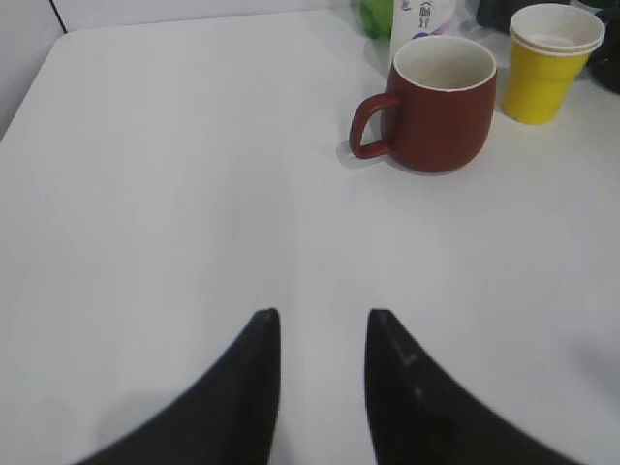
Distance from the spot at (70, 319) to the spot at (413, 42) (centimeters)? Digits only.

32.2

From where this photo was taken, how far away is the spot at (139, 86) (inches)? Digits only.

19.5

